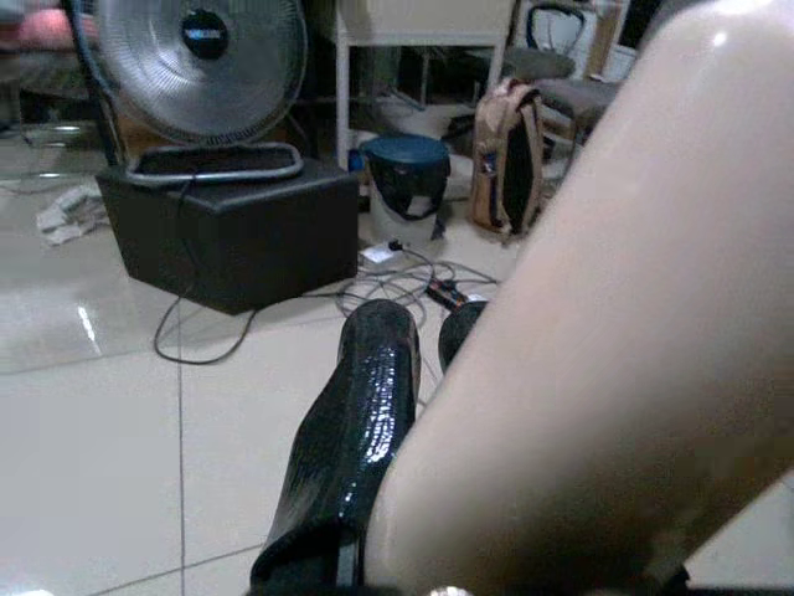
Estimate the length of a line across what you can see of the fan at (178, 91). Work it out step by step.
Actual size ≈ 37.2 cm
Edges: (103, 91), (297, 91)
Size in pixels = 297 - 103 = 194 px
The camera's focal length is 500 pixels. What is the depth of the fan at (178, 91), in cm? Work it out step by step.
Depth = focal length · actual size / size in pixels = 500 · 37.2 / 194 = 95.9 cm
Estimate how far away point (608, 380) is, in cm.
5.6
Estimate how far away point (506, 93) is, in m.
1.342
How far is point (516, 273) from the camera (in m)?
0.068
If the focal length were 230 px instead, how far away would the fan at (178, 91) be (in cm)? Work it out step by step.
Depth = focal length · actual size / size in pixels = 230 · 37.2 / 194 = 44.1 cm
